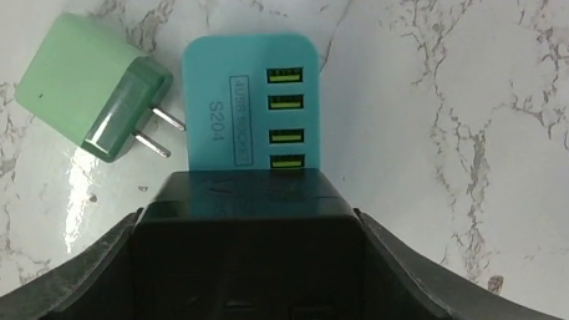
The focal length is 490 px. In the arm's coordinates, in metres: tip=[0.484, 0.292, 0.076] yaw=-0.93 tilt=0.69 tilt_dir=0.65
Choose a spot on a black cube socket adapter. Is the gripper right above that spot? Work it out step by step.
Black cube socket adapter: at (249, 258)
Going straight down, the gripper lands at: (250, 224)
Offset right in the image ≈ 0.001 m
Offset up in the image ≈ 0.001 m
Image right, in the arm's axes = (cos(yaw), sin(yaw)) = (cos(-0.93), sin(-0.93)) = (0.598, -0.802)
Image up, in the arm's axes = (-sin(yaw), cos(yaw)) = (0.802, 0.598)
Move = offset right × image right + offset up × image up = 0.001 × (0.598, -0.802) + 0.001 × (0.802, 0.598) = (0.001, 0.000) m
Goal = tip + move = (0.484, 0.292) + (0.001, 0.000) = (0.485, 0.292) m
Length of the move = √(0.001² + 0.000²) = 0.001 m
Lined up (within 0.02 m)? 0.001 < 0.02, so yes
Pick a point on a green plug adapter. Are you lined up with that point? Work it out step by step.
Green plug adapter: at (91, 86)
Going straight down, the gripper lands at: (250, 224)
Offset right in the image ≈ -0.057 m
Offset up in the image ≈ 0.041 m
Image right, in the arm's axes = (cos(yaw), sin(yaw)) = (cos(-0.93), sin(-0.93)) = (0.598, -0.802)
Image up, in the arm's axes = (-sin(yaw), cos(yaw)) = (0.802, 0.598)
Move = offset right × image right + offset up × image up = -0.057 × (0.598, -0.802) + 0.041 × (0.802, 0.598) = (-0.001, 0.070) m
Goal = tip + move = (0.484, 0.292) + (-0.001, 0.070) = (0.483, 0.362) m
Length of the move = √((-0.001)² + 0.070²) = 0.070 m
Lined up (within 0.02 m)? 0.070 ≥ 0.02, so no
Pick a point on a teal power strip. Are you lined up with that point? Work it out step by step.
Teal power strip: at (252, 86)
Going straight down, the gripper lands at: (250, 224)
Offset right in the image ≈ 0.000 m
Offset up in the image ≈ 0.041 m
Image right, in the arm's axes = (cos(yaw), sin(yaw)) = (cos(-0.93), sin(-0.93)) = (0.598, -0.802)
Image up, in the arm's axes = (-sin(yaw), cos(yaw)) = (0.802, 0.598)
Move = offset right × image right + offset up × image up = 0.000 × (0.598, -0.802) + 0.041 × (0.802, 0.598) = (0.033, 0.025) m
Goal = tip + move = (0.484, 0.292) + (0.033, 0.025) = (0.517, 0.317) m
Length of the move = √(0.033² + 0.025²) = 0.041 m
Lined up (within 0.02 m)? 0.041 ≥ 0.02, so no
